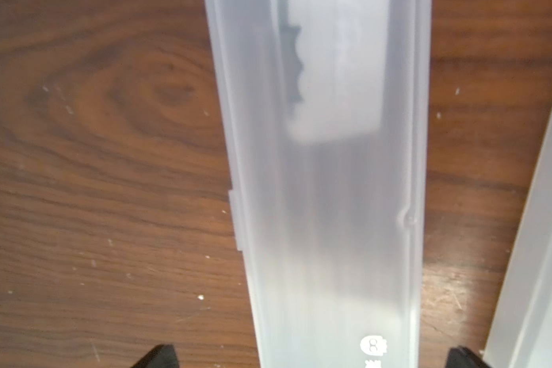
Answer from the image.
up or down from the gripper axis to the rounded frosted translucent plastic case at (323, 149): up
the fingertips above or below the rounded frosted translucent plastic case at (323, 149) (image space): below
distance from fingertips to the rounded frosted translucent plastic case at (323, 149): 0.07 m
